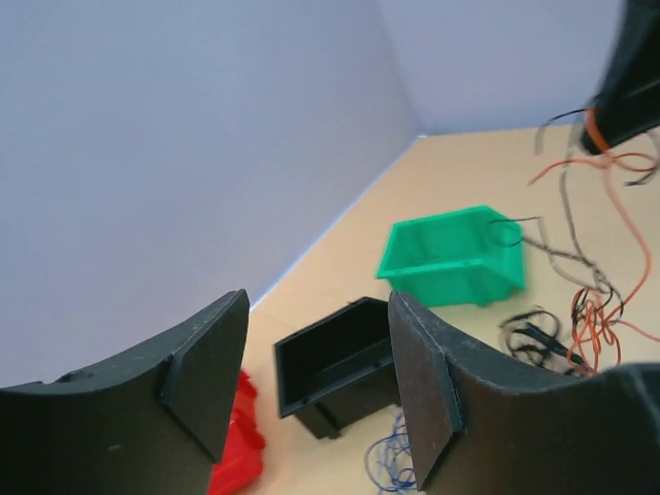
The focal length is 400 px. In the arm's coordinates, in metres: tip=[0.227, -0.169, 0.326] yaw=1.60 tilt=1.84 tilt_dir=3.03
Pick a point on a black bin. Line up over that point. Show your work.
Black bin: at (335, 365)
Where the gripper would land: below the image
Error right in the image ~ -0.143 m
Error up in the image ~ 0.261 m
Image right, in the arm's axes = (cos(yaw), sin(yaw)) = (cos(1.60), sin(1.60)) = (-0.029, 1.000)
Image up, in the arm's axes = (-sin(yaw), cos(yaw)) = (-1.000, -0.029)
Move = error right * image right + error up * image up = -0.143 * (-0.029, 1.000) + 0.261 * (-1.000, -0.029) = (-0.257, -0.151) m
Target = tip + move = (0.227, -0.169) + (-0.257, -0.151) = (-0.030, -0.320) m
Distance to move = sqrt((-0.257)**2 + (-0.151)**2) = 0.298 m
Lined up to begin with (within 0.02 m)? 0.298 >= 0.02, so no
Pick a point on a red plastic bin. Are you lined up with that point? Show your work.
Red plastic bin: at (241, 466)
Where the gripper would land: below the image
Error right in the image ~ -0.247 m
Error up in the image ~ 0.128 m
Image right, in the arm's axes = (cos(yaw), sin(yaw)) = (cos(1.60), sin(1.60)) = (-0.029, 1.000)
Image up, in the arm's axes = (-sin(yaw), cos(yaw)) = (-1.000, -0.029)
Move = error right * image right + error up * image up = -0.247 * (-0.029, 1.000) + 0.128 * (-1.000, -0.029) = (-0.121, -0.251) m
Target = tip + move = (0.227, -0.169) + (-0.121, -0.251) = (0.106, -0.420) m
Distance to move = sqrt((-0.121)**2 + (-0.251)**2) = 0.279 m
Lined up (within 0.02 m)? 0.279 >= 0.02, so no
